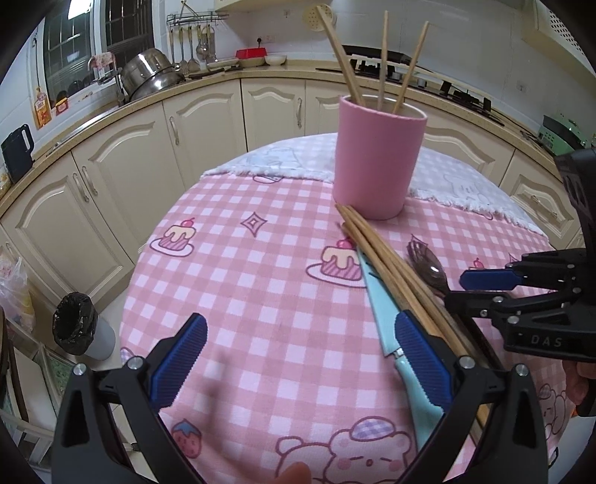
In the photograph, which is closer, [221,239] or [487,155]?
[221,239]

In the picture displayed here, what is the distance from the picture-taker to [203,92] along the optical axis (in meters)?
0.804

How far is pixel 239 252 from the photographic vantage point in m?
0.193

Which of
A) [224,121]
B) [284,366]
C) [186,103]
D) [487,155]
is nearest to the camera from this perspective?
[284,366]

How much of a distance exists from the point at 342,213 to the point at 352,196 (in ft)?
0.068

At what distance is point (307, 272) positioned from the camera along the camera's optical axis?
181mm

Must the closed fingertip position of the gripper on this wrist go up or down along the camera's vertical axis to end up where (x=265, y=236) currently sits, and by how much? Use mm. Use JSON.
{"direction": "up", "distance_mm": 46}

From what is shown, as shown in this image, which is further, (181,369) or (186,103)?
(186,103)

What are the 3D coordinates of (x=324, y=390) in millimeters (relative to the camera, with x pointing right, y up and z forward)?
(15, -86, 120)

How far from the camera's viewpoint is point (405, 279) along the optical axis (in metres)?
0.161

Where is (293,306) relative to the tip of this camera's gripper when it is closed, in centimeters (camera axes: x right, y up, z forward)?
(-0.5, -0.6, 3.0)

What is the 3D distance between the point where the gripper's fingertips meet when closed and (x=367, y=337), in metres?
0.054

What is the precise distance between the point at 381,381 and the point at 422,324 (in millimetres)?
47

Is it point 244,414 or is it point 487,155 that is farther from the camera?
point 487,155

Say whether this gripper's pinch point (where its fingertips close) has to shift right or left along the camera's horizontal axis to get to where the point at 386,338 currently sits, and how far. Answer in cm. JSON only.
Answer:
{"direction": "right", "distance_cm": 5.8}

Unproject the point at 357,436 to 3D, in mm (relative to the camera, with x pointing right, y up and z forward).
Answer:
(34, -111, 99)

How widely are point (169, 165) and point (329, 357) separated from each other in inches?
41.96

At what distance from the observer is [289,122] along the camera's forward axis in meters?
0.938

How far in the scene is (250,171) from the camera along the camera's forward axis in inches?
10.86

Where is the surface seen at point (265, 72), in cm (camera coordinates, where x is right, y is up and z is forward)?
(-15.6, 80.3, 80.2)

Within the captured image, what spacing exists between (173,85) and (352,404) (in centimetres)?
121.6

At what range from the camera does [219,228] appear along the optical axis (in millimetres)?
213

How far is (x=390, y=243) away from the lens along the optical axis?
7.98 inches

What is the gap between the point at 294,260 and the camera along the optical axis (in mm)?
189

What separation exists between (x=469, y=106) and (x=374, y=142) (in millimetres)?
829

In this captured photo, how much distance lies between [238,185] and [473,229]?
29.3cm

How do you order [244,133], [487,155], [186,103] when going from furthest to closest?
[244,133] → [186,103] → [487,155]
